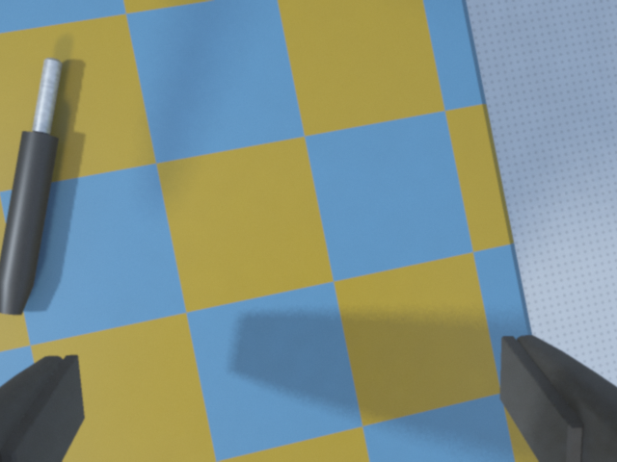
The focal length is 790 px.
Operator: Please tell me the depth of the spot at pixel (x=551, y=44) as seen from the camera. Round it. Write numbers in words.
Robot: One hundred three centimetres
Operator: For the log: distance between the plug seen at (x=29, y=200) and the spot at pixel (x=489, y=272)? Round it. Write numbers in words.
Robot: Eleven centimetres
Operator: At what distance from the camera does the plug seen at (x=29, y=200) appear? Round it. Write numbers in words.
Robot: Eighteen centimetres
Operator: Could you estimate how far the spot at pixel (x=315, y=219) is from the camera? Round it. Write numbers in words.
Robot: Twenty centimetres
